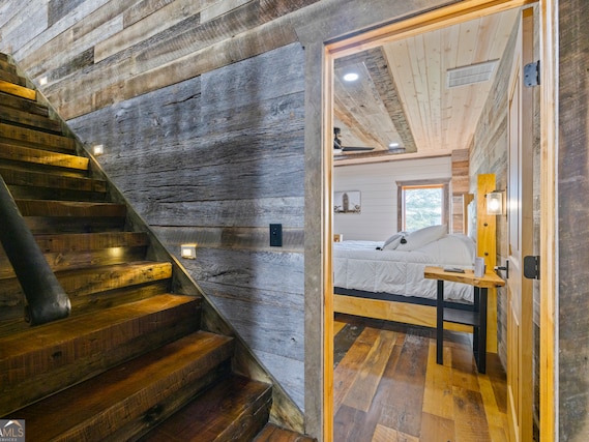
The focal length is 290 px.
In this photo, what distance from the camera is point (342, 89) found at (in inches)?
130

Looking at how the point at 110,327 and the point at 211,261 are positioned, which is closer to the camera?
the point at 110,327

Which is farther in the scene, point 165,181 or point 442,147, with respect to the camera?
point 442,147

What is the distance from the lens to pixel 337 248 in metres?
3.98

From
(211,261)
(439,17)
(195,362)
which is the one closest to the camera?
(439,17)

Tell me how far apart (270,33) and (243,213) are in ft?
3.35

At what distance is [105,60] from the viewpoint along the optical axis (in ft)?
7.66

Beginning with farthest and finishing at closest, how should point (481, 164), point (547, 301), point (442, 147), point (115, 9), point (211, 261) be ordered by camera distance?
point (442, 147), point (481, 164), point (115, 9), point (211, 261), point (547, 301)

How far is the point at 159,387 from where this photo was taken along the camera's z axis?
1335 millimetres

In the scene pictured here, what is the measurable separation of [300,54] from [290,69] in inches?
3.6

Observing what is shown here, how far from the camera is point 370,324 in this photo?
136 inches

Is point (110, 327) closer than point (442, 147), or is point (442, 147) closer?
point (110, 327)

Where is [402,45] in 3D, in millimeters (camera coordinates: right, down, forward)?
(902, -1483, 2460)

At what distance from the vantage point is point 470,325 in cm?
258

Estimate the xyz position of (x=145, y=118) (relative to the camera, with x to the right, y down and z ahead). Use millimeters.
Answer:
(-1109, -759, 2129)

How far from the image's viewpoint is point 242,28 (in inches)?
66.8

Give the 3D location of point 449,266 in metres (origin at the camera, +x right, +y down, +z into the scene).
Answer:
(1.65, 0.49, 3.13)

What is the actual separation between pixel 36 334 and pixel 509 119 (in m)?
2.86

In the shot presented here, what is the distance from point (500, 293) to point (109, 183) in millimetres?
3582

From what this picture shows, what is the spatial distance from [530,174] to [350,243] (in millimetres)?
3663

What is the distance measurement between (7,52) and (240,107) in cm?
355

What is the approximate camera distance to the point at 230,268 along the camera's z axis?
179cm

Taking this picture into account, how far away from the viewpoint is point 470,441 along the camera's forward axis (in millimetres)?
1673
